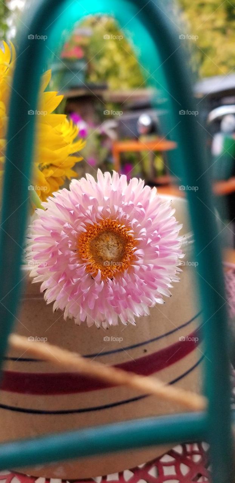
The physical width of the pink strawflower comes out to 5.7 centimeters.
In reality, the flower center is 2.1 centimeters wide.
